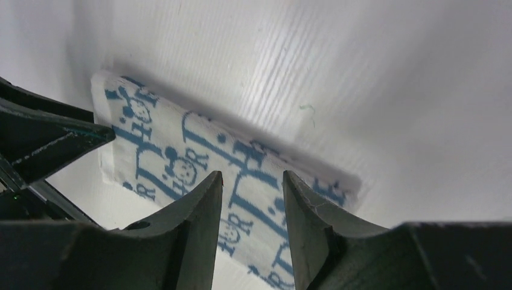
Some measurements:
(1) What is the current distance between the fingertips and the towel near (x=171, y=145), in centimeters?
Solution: Approximately 11.5cm.
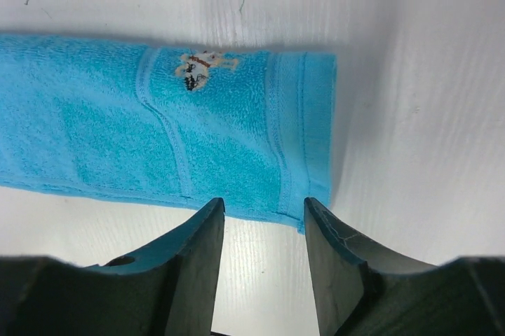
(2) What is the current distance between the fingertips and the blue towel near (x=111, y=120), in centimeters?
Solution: Approximately 12.1cm.
